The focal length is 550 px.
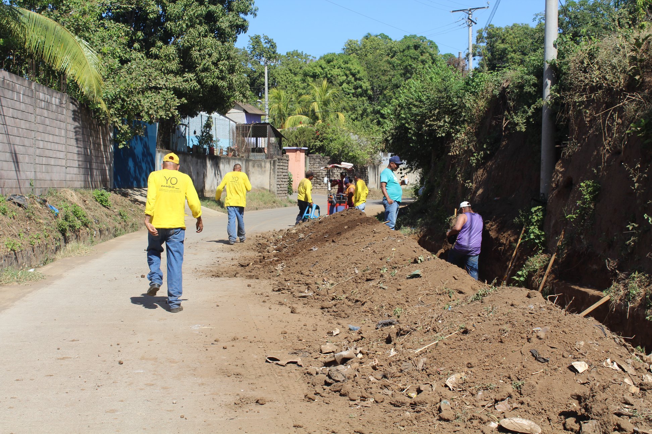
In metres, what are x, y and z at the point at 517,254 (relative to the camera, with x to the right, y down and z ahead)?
(3.27, 0.65, 9.45)

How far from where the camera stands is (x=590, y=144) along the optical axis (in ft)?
27.5

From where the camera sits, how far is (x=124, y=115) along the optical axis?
17.5 m

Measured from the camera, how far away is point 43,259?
9.59 metres

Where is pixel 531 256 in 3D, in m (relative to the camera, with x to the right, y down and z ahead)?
(3.33, 0.65, 8.96)

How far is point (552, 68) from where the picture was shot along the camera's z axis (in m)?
9.38

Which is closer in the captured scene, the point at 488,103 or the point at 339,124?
the point at 488,103

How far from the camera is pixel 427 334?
523cm

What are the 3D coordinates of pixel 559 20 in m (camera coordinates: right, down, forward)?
(8.73, -7.34, 20.64)

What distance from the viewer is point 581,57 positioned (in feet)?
28.5

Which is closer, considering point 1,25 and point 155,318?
point 155,318

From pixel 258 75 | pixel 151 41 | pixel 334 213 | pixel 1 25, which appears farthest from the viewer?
pixel 258 75

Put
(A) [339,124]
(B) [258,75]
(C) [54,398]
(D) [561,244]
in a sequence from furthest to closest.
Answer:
(B) [258,75] > (A) [339,124] > (D) [561,244] > (C) [54,398]

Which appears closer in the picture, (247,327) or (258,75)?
(247,327)

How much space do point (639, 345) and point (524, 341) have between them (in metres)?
2.16

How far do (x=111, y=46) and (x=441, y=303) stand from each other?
1559 cm

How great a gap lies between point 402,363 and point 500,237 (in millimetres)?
6003

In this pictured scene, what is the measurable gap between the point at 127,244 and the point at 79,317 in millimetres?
6711

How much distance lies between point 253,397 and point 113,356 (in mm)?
1630

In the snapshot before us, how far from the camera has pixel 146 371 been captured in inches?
190

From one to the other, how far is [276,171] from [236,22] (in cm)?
1320

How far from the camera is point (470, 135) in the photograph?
13.3 meters

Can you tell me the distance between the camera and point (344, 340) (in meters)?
5.77
